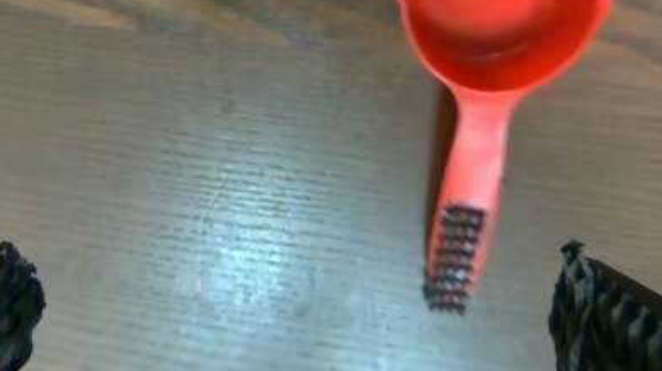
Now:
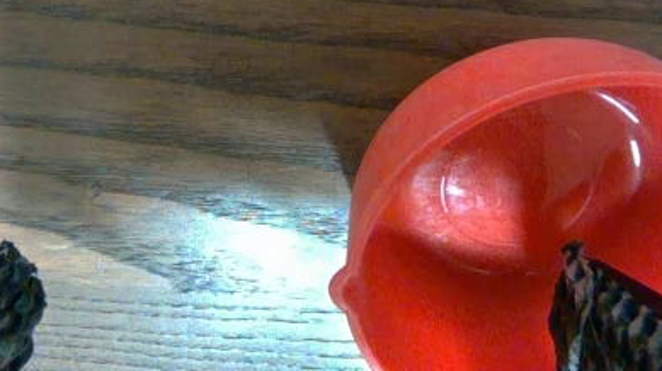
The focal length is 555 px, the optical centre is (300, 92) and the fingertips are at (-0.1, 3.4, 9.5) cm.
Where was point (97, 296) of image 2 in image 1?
[251, 50]
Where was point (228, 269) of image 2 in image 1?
[328, 36]
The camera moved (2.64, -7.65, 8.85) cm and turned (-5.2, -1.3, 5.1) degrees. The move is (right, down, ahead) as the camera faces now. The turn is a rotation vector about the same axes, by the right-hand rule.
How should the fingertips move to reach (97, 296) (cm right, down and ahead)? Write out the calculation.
Match in image 1: (251, 50)
Lens distortion: small
With the camera's turn undone = (251, 50) rotated by (5.2, 1.3, -5.1) degrees = (257, 3)
Disparity in y = 3 - 296 = -293 px
Pixels from centre = 3 - 92 = -89 px
Depth = (focal length · move down - pixels from centre · move ahead) / disparity = (555 · (-7.65) - (-89) · 8.85) / (-293) = (-4245.75 - (-787.65)) / (-293) = -3458.1 / (-293) = 11.8 cm
Right of the camera = (x - centre x) · depth / focal length = (97 - 300) · 11.8 / 555 = -4.3 cm
Down from the camera = (y - centre y) · depth / focal length = (296 - 92) · 11.8 / 555 = 4.3 cm
Offset = (right, down, depth) - fingertips = (-4.3, 4.3, 11.8) - (-0.1, 3.4, 9.5) = (-4.2, 0.9, 2.3) cm
Between the fingers? no
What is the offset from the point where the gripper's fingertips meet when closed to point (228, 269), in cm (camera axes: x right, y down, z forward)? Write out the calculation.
Match in image 1: (328, 36)
Lens distortion: small
With the camera's turn undone = (328, 36) rotated by (5.2, 1.3, -5.1) degrees = (334, -18)
Disparity in y = -18 - 269 = -287 px
Pixels from centre = -18 - 92 = -110 px
Depth = (focal length · move down - pixels from centre · move ahead) / disparity = (555 · (-7.65) - (-110) · 8.85) / (-287) = (-4245.75 - (-973.5)) / (-287) = -3272.25 / (-287) = 11.4 cm
Right of the camera = (x - centre x) · depth / focal length = (228 - 300) · 11.4 / 555 = -1.5 cm
Down from the camera = (y - centre y) · depth / focal length = (269 - 92) · 11.4 / 555 = 3.6 cm
Offset = (right, down, depth) - fingertips = (-1.5, 3.6, 11.4) - (-0.1, 3.4, 9.5) = (-1.4, 0.2, 1.9) cm
Between the fingers? no
